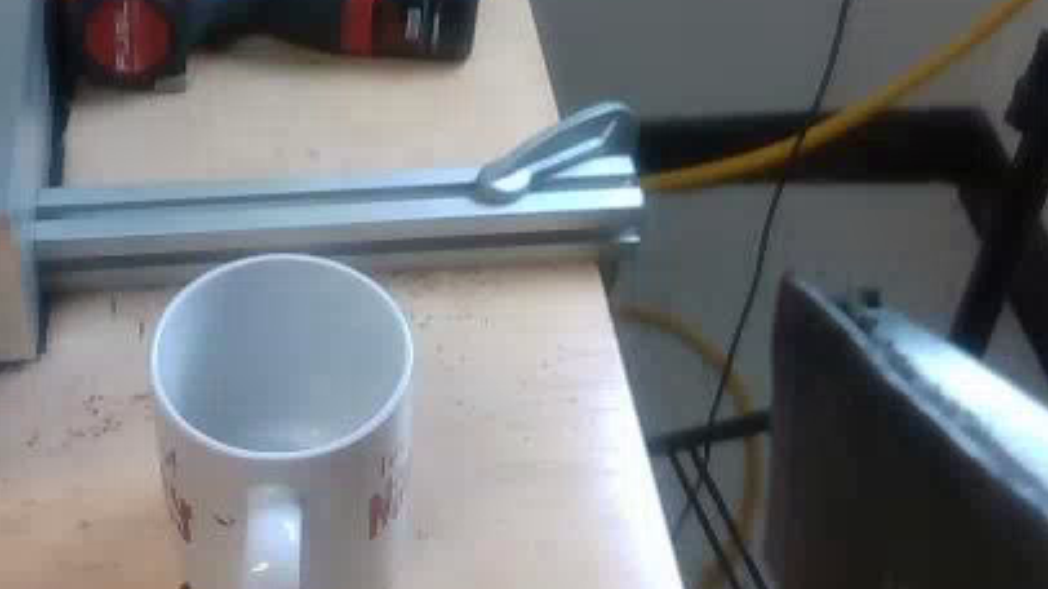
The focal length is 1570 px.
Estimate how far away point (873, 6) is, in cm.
147.4
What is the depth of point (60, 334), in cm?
60.1
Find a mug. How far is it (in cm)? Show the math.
Pixel: (347, 486)
Opposite edges: (161, 480), (409, 480)
Apparent span = 409 - 161 = 248 px
Actual span ≈ 7.6 cm
Depth = focal length * actual span / apparent span = 1570 * 7.6 / 248 = 48.1 cm
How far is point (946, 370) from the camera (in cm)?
9.2
